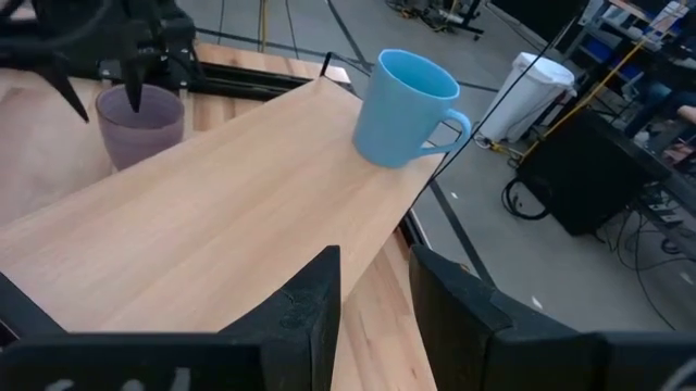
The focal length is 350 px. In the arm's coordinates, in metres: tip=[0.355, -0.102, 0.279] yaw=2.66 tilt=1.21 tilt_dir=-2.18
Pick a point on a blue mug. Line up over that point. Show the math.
Blue mug: at (402, 108)
Going straight down, the gripper lands: below the image
Offset right in the image: about 0.063 m
Offset up in the image: about 0.230 m
Image right, in the arm's axes = (cos(yaw), sin(yaw)) = (cos(2.66), sin(2.66)) = (-0.886, 0.463)
Image up, in the arm's axes = (-sin(yaw), cos(yaw)) = (-0.463, -0.886)
Move = offset right * image right + offset up * image up = 0.063 * (-0.886, 0.463) + 0.230 * (-0.463, -0.886) = (-0.162, -0.175) m
Target = tip + move = (0.355, -0.102) + (-0.162, -0.175) = (0.193, -0.277) m
Length of the move = sqrt((-0.162)^2 + (-0.175)^2) = 0.238 m
Already lined up (within 0.02 m)? 0.238 >= 0.02, so no
